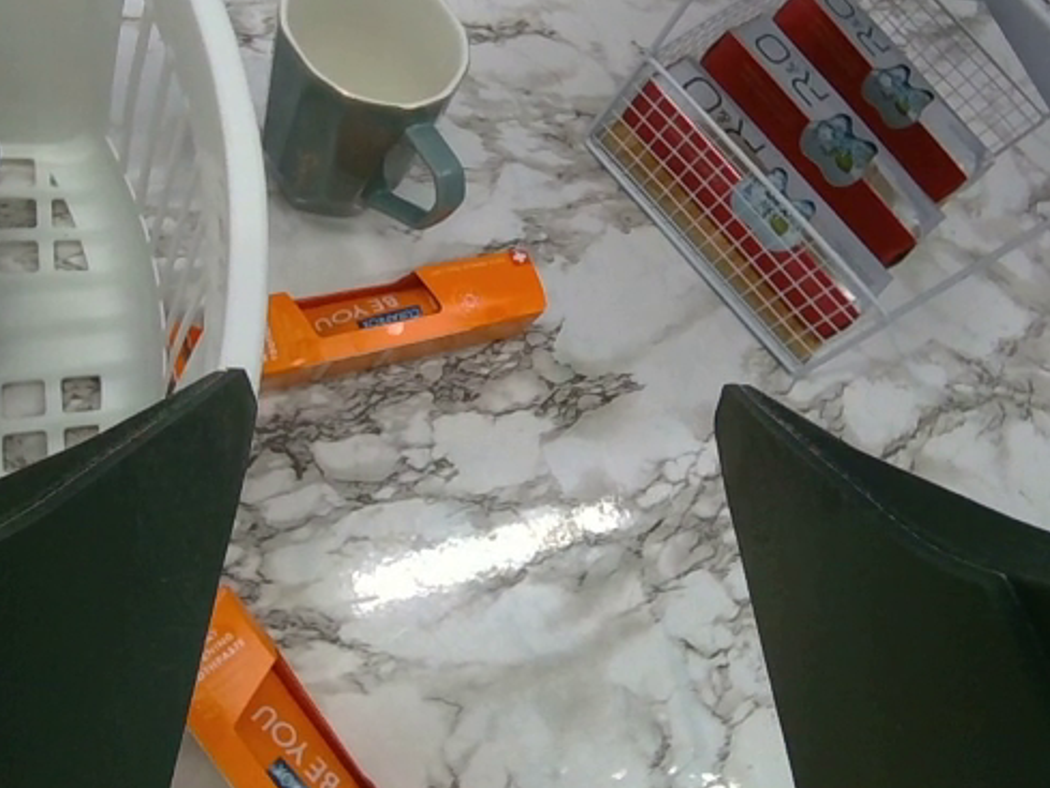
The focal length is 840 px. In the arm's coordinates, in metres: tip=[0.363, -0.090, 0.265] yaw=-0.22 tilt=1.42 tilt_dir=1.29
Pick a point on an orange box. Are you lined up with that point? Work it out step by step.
Orange box: pixel (258, 726)
Going straight down, the gripper lands at: (276, 623)
Offset right in the image ≈ -0.003 m
Offset up in the image ≈ -0.040 m
Image right, in the arm's axes = (cos(yaw), sin(yaw)) = (cos(-0.22), sin(-0.22)) = (0.976, -0.218)
Image up, in the arm's axes = (-sin(yaw), cos(yaw)) = (0.218, 0.976)
Move = offset right · image right + offset up · image up = -0.003 · (0.976, -0.218) + (-0.040) · (0.218, 0.976) = (-0.012, -0.038) m
New position = tip + move = (0.363, -0.090) + (-0.012, -0.038) = (0.351, -0.128) m
Distance to move = √((-0.012)² + (-0.038)²) = 0.040 m
Lined up (within 0.02 m)? 0.040 ≥ 0.02, so no
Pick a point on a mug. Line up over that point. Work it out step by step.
Mug: pixel (372, 52)
Going straight down, the gripper lands at: (276, 623)
Offset right in the image ≈ -0.005 m, after correcting for the viewing angle (in raw pixels, the point is right of the landing spot)
Offset up in the image ≈ 0.227 m
Image right, in the arm's axes = (cos(yaw), sin(yaw)) = (cos(-0.22), sin(-0.22)) = (0.976, -0.218)
Image up, in the arm's axes = (-sin(yaw), cos(yaw)) = (0.218, 0.976)
Move = offset right · image right + offset up · image up = -0.005 · (0.976, -0.218) + 0.227 · (0.218, 0.976) = (0.045, 0.223) m
New position = tip + move = (0.363, -0.090) + (0.045, 0.223) = (0.408, 0.133) m
Distance to move = √(0.045² + 0.223²) = 0.227 m
Lined up before moving (within 0.02 m)? 0.227 ≥ 0.02, so no
